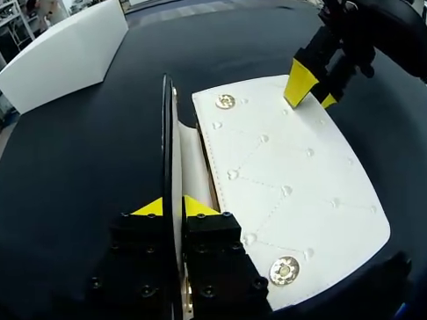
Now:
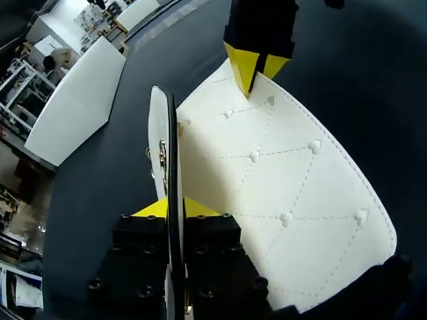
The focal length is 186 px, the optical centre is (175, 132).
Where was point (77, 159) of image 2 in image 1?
[50, 111]
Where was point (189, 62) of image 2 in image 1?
[209, 56]
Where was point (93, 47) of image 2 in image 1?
[106, 4]
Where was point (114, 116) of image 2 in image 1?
[111, 79]
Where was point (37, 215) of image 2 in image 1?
out of view
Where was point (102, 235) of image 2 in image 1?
[81, 206]
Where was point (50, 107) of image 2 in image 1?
[45, 43]
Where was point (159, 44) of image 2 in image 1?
[171, 28]
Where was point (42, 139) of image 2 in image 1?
[18, 77]
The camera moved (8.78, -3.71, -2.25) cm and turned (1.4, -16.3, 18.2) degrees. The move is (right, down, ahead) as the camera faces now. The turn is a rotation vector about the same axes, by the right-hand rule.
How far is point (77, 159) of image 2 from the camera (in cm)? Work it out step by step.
Match in image 1: (50, 111)
Lens distortion: too large to triangulate
Depth ≈ 45.4 cm
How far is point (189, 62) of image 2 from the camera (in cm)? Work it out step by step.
Match in image 1: (209, 56)
Lens distortion: too large to triangulate
Depth ≈ 35.8 cm
